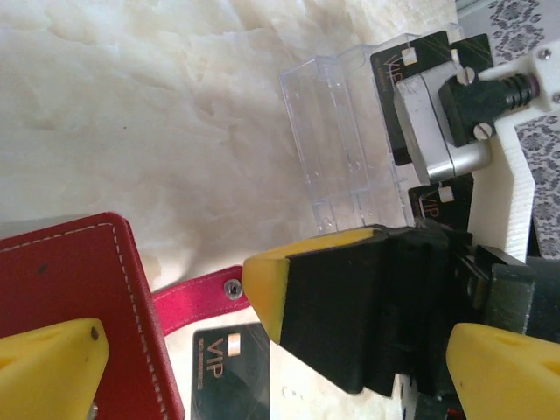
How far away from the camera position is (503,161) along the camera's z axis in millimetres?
114

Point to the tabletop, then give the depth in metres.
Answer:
(132, 105), 0.172 metres

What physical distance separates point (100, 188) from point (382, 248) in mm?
126

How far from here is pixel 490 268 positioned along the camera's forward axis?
104 mm

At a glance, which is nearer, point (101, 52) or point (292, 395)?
point (101, 52)

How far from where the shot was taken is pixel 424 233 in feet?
0.417

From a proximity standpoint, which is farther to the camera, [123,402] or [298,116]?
[298,116]

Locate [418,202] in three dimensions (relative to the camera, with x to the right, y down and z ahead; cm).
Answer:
(11.2, -0.8, 26.6)

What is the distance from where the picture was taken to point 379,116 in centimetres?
27.3

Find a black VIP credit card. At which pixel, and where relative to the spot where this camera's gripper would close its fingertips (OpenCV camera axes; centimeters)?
(223, 372), offset (-2.9, 5.4, 9.6)

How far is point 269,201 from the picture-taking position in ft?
0.755

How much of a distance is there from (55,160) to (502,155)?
17.2cm

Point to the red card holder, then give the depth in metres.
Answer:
(71, 290), 0.103 metres

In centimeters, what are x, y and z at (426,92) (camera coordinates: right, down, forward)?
(5.5, -4.4, 12.4)

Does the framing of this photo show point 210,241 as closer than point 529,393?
No

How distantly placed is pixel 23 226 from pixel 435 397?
0.159 meters

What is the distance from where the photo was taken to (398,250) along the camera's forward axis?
12.2cm

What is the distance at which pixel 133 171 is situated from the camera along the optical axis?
0.554 ft

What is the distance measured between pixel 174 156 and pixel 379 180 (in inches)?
6.88

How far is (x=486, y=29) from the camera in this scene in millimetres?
639
